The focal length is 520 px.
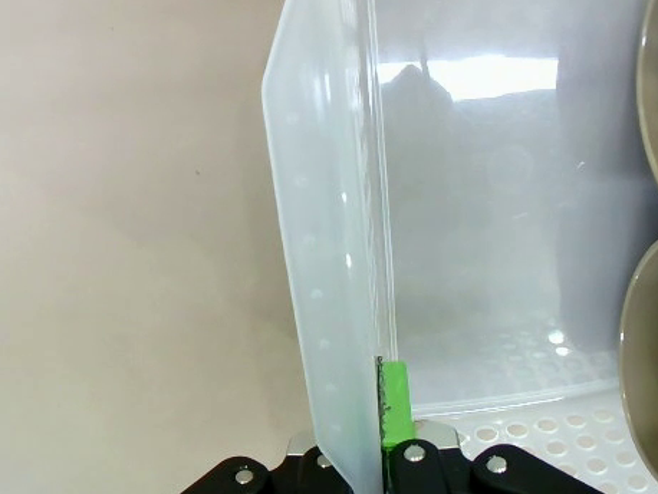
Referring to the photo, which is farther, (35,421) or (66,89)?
(35,421)

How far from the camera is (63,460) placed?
0.199 meters

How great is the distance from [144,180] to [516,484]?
13.6 centimetres

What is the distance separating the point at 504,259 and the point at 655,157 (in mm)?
65

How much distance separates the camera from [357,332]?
0.283 feet

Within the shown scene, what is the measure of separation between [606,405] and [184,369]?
17.2 cm

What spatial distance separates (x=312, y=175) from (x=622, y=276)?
163 millimetres

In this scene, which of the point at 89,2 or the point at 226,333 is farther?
the point at 226,333

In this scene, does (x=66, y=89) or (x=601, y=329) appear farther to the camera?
(x=601, y=329)

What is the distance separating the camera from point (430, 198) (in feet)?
0.553

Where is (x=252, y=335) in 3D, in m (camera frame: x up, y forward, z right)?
(-0.031, 0.182, -0.027)

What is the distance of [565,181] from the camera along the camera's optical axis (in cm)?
16.9

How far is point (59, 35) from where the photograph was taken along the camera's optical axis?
139 millimetres

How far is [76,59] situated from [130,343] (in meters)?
0.101

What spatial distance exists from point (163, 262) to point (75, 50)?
0.075 m

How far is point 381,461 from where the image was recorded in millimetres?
100

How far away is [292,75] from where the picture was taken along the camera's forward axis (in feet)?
0.240

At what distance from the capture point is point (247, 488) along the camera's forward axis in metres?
0.090

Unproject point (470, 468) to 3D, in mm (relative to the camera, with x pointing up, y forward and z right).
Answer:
(-43, 93, 27)

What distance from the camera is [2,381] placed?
182mm

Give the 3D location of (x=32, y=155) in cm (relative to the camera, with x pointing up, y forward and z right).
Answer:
(3.0, 15.2, -9.8)
